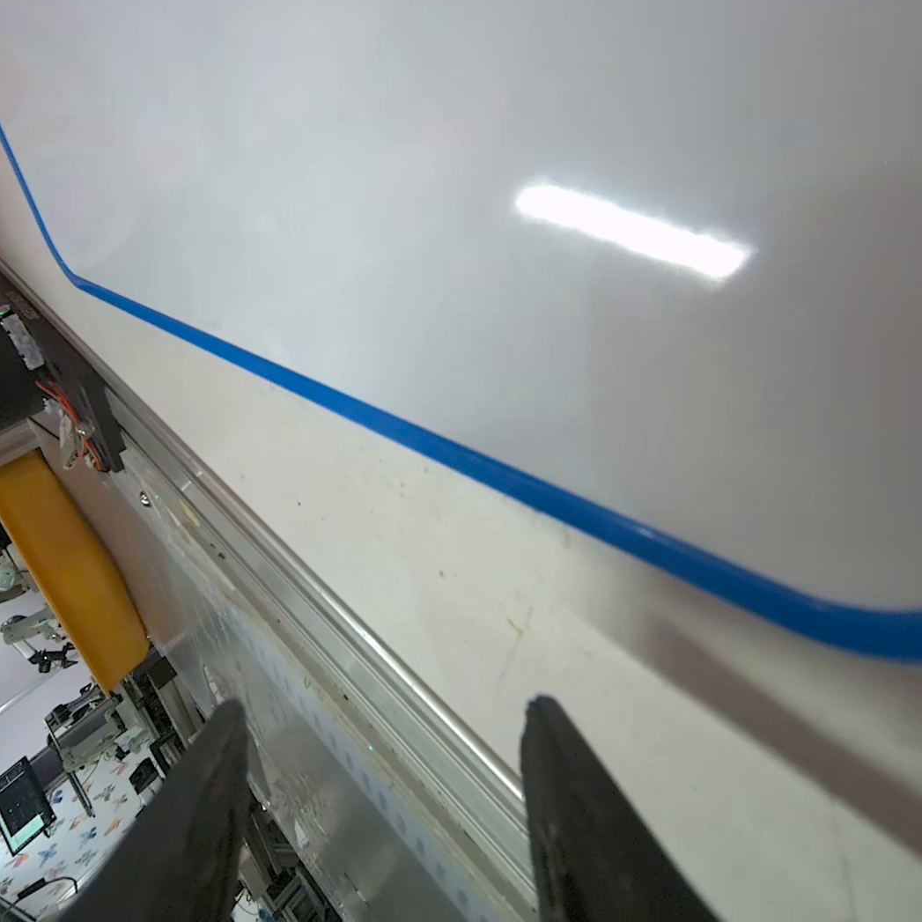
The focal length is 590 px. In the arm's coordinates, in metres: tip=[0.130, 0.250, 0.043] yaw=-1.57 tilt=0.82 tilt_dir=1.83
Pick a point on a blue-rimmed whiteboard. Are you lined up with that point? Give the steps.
Blue-rimmed whiteboard: pixel (741, 197)
Going straight down, the gripper lands at: (532, 588)
Gap right in the picture ≈ 0.014 m
Gap up in the picture ≈ 0.077 m
Picture right, in the arm's axes = (cos(yaw), sin(yaw)) = (cos(-1.57), sin(-1.57)) = (0.001, -1.000)
Picture up, in the arm's axes = (-sin(yaw), cos(yaw)) = (1.000, 0.001)
Move = gap right × picture right + gap up × picture up = 0.014 × (0.001, -1.000) + 0.077 × (1.000, 0.001) = (0.077, -0.014) m
Goal = tip + move = (0.130, 0.250) + (0.077, -0.014) = (0.207, 0.236) m
Distance to move = √(0.077² + (-0.014)²) = 0.078 m
Lined up (within 0.02 m)? 0.078 ≥ 0.02, so no
